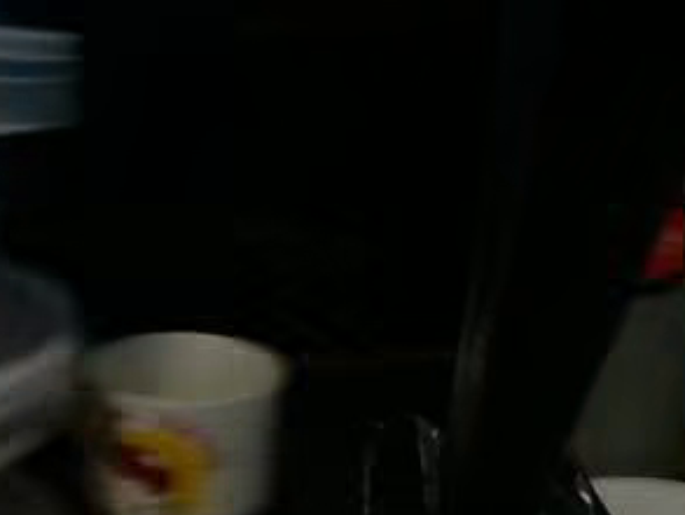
the spot at pixel [199, 420] depth: 39.1 cm
sensor-to-spot at pixel [204, 485] distance: 39.9 cm
depth at the spot at pixel [192, 469]: 39.5 cm
line length the spot at pixel [679, 244] to the spot at pixel [199, 420]: 21.9 cm
camera depth of the spot at pixel [602, 513]: 7.8 cm
lens-to-spot at pixel [679, 244] distance: 40.9 cm
lens-to-spot at pixel [111, 380] distance: 41.7 cm
3D dist the spot at pixel [653, 502] to the spot at pixel [204, 485]: 20.1 cm
